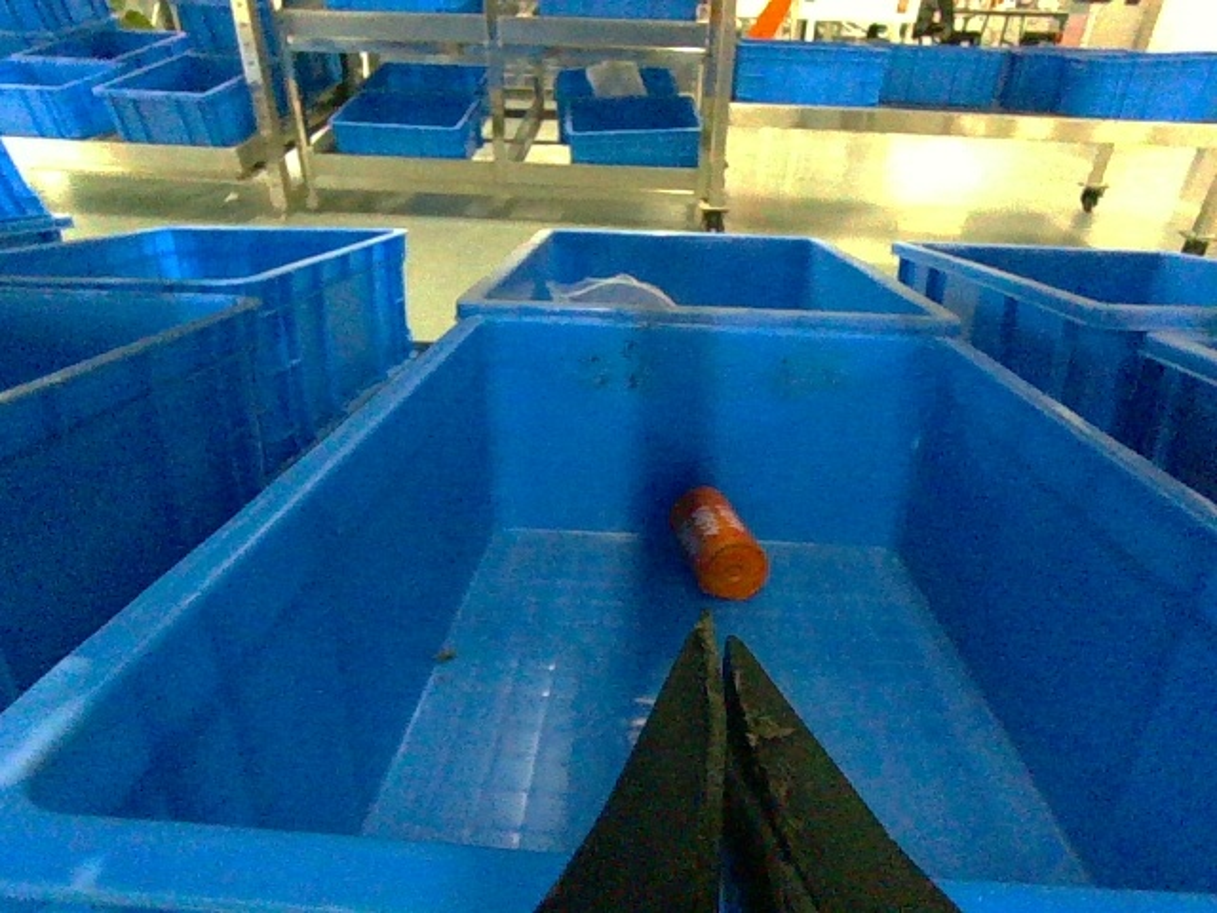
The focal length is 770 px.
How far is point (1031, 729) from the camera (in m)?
0.359
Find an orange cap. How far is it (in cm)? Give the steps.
Location: (725, 552)
Endpoints: (689, 559), (747, 530)
Apparent size = sqrt((747 - 689)**2 + (559 - 530)**2) = 65 px
Physical size ~ 4.1 cm
Distance = focal length * physical size / apparent size = 770 * 4.1 / 65 = 48.6 cm
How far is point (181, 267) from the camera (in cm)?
96.7
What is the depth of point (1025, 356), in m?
0.632
